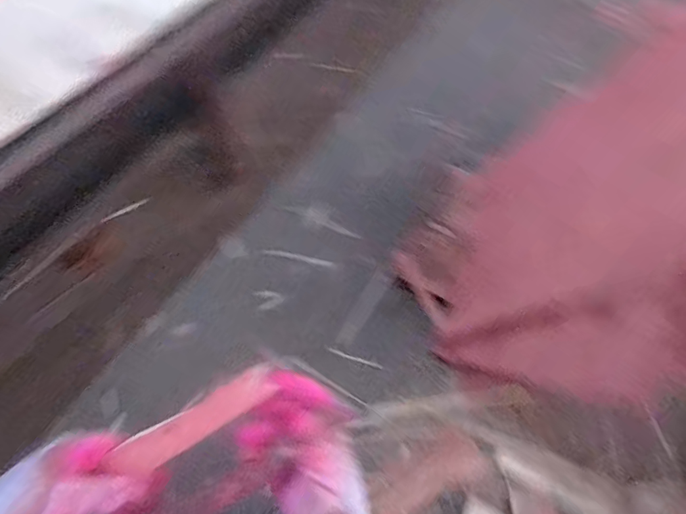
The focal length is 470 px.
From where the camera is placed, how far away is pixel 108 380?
161.1 cm

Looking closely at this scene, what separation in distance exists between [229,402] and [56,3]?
1.614 m

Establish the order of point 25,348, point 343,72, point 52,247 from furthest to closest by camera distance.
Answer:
point 343,72
point 25,348
point 52,247

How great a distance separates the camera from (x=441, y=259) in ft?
5.630

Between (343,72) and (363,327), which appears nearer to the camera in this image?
(363,327)

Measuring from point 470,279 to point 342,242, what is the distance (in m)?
0.528

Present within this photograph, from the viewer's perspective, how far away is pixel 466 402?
1492 mm

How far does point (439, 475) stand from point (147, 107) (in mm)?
1406

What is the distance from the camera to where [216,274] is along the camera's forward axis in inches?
70.95

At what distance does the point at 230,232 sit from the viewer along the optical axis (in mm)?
1849

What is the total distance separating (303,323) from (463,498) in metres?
0.756

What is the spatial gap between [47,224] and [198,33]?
2.356 ft

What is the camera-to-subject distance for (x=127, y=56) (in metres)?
1.222

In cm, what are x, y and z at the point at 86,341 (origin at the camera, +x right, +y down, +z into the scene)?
(-89.6, 29.2, 165.7)

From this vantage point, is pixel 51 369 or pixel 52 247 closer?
pixel 52 247

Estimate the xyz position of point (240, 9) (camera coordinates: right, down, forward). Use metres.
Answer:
(-0.336, -0.811, 1.494)

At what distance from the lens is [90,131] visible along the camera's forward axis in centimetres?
122.4

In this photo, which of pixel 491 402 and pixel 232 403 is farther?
pixel 491 402

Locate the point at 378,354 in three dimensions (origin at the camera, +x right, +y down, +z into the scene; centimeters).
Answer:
(12.5, 34.6, 169.4)

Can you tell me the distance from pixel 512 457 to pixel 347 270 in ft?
2.721

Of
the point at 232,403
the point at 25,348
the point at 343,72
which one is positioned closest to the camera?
the point at 232,403

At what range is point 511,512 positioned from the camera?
1391mm

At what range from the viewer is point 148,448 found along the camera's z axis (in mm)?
421
